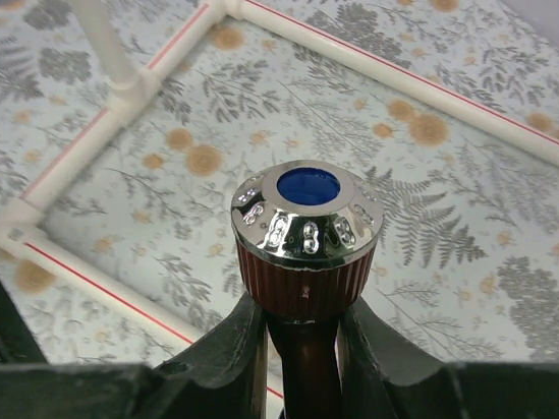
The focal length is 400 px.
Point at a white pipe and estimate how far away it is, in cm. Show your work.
Position in the image: (92, 15)
Edges: (91, 46), (116, 34)
Span in the image = √((116 - 91)² + (46 - 34)²) = 28 px
Actual span ≈ 2.6 cm
Depth = focal length × actual span / span in the image = 400 × 2.6 / 28 = 37.1 cm
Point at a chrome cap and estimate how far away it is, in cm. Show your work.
Position in the image: (304, 214)
Edges: (231, 214), (382, 214)
Span in the image = 382 - 231 = 151 px
Actual span ≈ 3.9 cm
Depth = focal length × actual span / span in the image = 400 × 3.9 / 151 = 10.3 cm
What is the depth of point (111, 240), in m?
0.406
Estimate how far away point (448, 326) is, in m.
0.392
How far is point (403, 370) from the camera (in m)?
0.072
